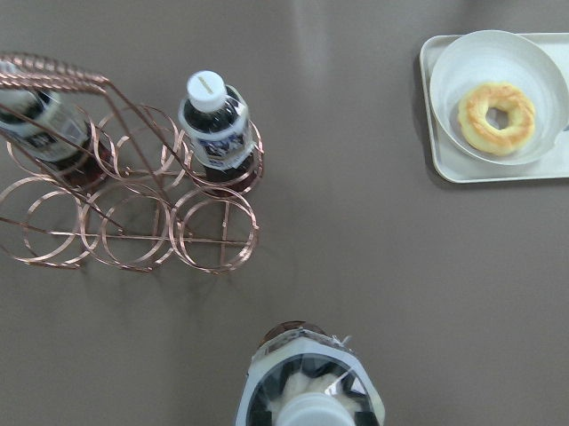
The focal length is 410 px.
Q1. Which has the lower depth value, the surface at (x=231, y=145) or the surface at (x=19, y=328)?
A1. The surface at (x=231, y=145)

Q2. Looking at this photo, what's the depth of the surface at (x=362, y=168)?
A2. 57.5 centimeters

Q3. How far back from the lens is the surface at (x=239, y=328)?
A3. 52.6 centimeters

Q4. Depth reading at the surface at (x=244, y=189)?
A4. 54.8 centimeters

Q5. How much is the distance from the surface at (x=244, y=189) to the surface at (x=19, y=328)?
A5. 33.7 centimeters

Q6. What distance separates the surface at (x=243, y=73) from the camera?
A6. 60.7 centimeters

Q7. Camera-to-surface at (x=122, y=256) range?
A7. 54.7 centimeters

